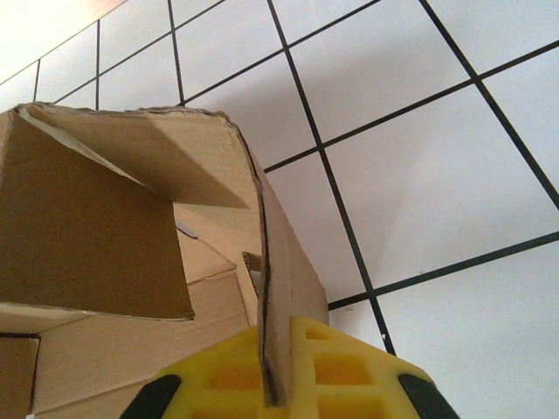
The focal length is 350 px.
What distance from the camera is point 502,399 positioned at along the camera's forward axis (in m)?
0.15

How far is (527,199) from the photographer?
0.561 ft

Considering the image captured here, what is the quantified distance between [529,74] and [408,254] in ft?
0.40

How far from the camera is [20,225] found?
0.07m

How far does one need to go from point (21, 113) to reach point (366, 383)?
0.10 m

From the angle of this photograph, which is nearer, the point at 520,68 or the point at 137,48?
the point at 520,68

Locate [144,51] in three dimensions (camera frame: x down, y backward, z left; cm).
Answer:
(-16.5, -34.9, 13.8)

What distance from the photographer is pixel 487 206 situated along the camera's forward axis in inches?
6.97

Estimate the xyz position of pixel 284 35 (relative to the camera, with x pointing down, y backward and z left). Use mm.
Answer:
(-144, -279, -4)

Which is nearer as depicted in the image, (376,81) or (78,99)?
(376,81)

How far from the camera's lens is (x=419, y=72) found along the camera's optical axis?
0.22 metres

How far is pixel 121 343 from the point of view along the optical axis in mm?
221

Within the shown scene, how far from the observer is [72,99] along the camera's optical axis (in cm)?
37.2

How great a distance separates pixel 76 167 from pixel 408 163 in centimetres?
17.2

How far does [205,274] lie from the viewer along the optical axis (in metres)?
0.21

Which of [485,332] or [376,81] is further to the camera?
[376,81]

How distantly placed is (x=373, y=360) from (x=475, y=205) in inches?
5.66
